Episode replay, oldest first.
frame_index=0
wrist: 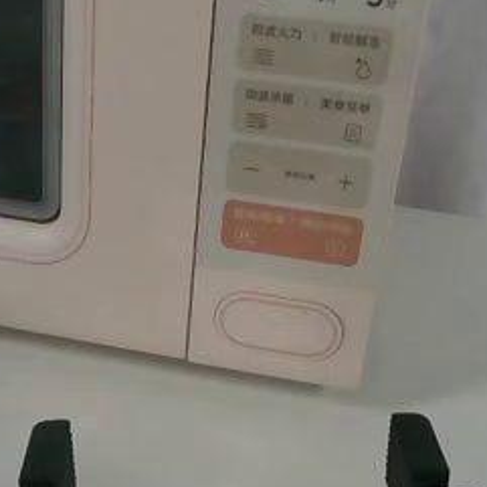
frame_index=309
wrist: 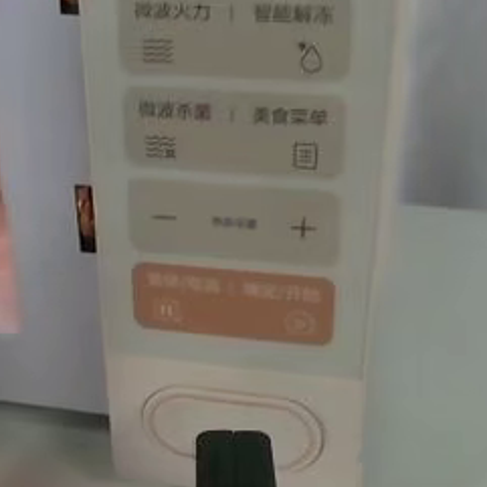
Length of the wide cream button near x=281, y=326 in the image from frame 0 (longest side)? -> 5.8 cm.
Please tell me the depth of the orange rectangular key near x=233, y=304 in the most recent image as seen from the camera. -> 23.1 cm.
